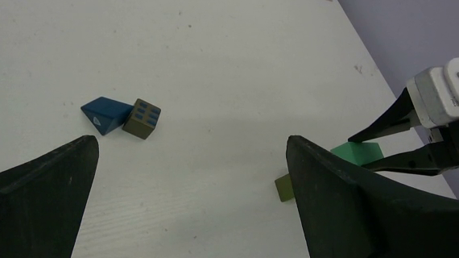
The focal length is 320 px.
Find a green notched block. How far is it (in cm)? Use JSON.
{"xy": [284, 185], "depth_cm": 41.3}
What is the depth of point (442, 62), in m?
0.683
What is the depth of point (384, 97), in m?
0.721
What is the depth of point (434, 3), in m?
0.699
